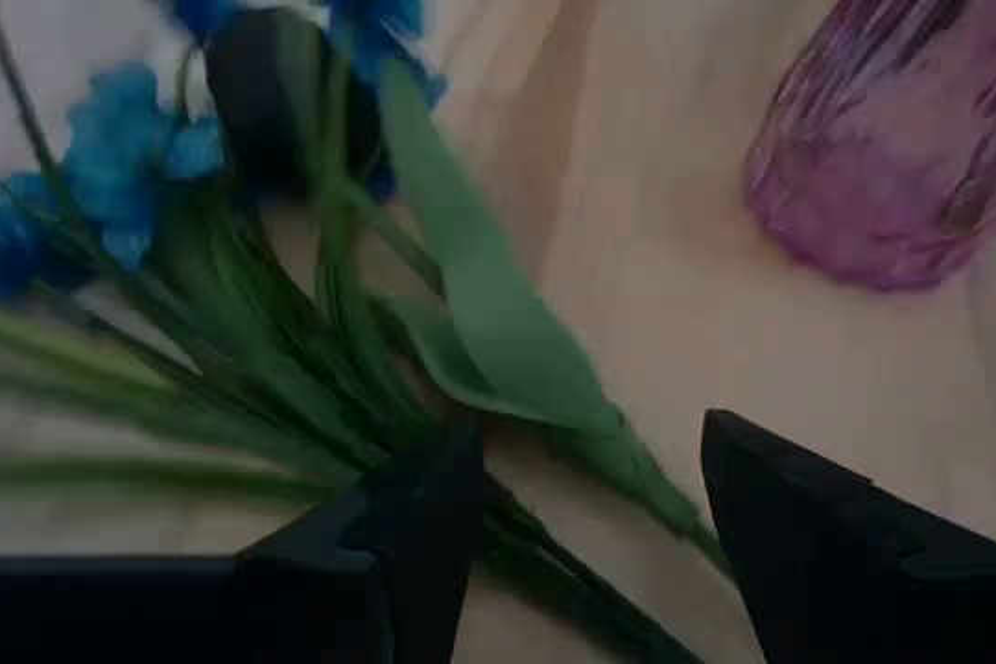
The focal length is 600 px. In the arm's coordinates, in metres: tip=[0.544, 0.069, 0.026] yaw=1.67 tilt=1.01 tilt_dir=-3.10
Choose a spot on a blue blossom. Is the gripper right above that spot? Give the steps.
Blue blossom: pixel (15, 259)
Spot straight below the gripper: (588, 478)
Error right in the picture ≈ -0.128 m
Error up in the picture ≈ 0.043 m
Picture right, in the arm's axes = (cos(yaw), sin(yaw)) = (cos(1.67), sin(1.67)) = (-0.099, 0.995)
Picture up, in the arm's axes = (-sin(yaw), cos(yaw)) = (-0.995, -0.099)
Move = error right * picture right + error up * picture up = -0.128 * (-0.099, 0.995) + 0.043 * (-0.995, -0.099) = (-0.030, -0.132) m
New position = tip + move = (0.544, 0.069) + (-0.030, -0.132) = (0.514, -0.063) m
Distance to move = sqrt((-0.030)^2 + (-0.132)^2) = 0.135 m
Lined up (within 0.02 m)? 0.135 >= 0.02, so no
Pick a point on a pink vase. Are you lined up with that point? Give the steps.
Pink vase: pixel (937, 94)
Spot straight below the gripper: (588, 478)
Error right in the picture ≈ 0.069 m
Error up in the picture ≈ 0.065 m
Picture right, in the arm's axes = (cos(yaw), sin(yaw)) = (cos(1.67), sin(1.67)) = (-0.099, 0.995)
Picture up, in the arm's axes = (-sin(yaw), cos(yaw)) = (-0.995, -0.099)
Move = error right * picture right + error up * picture up = 0.069 * (-0.099, 0.995) + 0.065 * (-0.995, -0.099) = (-0.072, 0.062) m
New position = tip + move = (0.544, 0.069) + (-0.072, 0.062) = (0.472, 0.131) m
Distance to move = sqrt((-0.072)^2 + 0.062^2) = 0.095 m
Lined up (within 0.02 m)? 0.095 >= 0.02, so no
